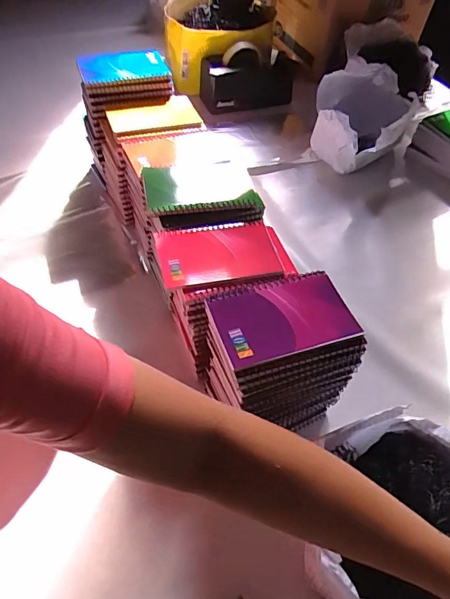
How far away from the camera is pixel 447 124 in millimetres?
810

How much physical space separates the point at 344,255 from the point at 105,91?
17.38 inches

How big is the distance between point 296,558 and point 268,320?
249 mm

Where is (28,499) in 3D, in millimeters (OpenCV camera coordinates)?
(-206, 210, 439)

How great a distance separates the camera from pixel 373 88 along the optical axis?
0.845 m

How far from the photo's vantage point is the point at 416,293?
63.7cm

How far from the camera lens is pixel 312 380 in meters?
0.409

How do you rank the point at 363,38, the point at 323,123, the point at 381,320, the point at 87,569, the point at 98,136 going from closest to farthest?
the point at 87,569, the point at 381,320, the point at 98,136, the point at 323,123, the point at 363,38

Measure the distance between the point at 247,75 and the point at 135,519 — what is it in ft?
2.732

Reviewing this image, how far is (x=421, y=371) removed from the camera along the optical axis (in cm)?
56.0

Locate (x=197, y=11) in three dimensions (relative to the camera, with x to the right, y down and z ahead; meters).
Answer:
(-0.058, -0.610, 0.884)

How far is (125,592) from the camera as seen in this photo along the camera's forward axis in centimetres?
40.8

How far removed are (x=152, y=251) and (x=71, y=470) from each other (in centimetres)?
31.0

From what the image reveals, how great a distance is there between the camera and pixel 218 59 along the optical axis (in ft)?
2.800

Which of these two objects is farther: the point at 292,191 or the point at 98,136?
the point at 292,191

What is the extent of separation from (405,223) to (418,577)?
59.3cm

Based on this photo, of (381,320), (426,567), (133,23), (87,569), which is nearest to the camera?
(426,567)

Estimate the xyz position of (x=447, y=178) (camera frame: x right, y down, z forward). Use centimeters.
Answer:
(44.3, -24.1, 83.4)

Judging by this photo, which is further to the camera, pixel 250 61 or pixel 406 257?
pixel 250 61

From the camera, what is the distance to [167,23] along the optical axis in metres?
0.849

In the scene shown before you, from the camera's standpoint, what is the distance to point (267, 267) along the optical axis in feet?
1.528

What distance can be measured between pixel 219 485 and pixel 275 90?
880 millimetres

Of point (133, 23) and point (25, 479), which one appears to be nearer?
point (25, 479)
